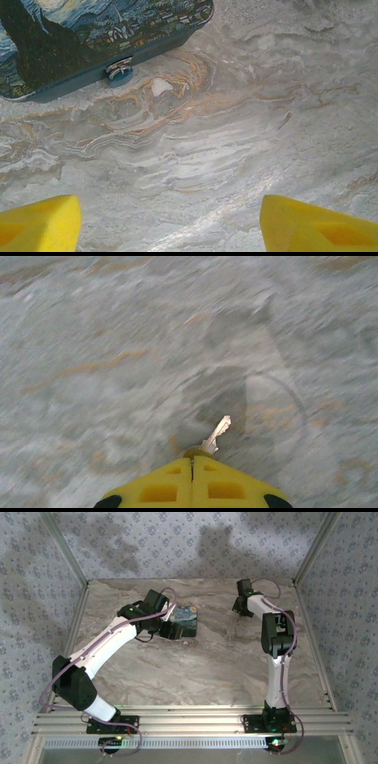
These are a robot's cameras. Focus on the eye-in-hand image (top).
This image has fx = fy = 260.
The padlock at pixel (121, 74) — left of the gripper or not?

yes

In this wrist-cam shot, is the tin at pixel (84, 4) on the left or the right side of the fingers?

left

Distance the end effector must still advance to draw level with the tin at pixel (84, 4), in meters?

approximately 0.134 meters

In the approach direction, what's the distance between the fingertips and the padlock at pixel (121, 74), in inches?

approximately 6.3 inches

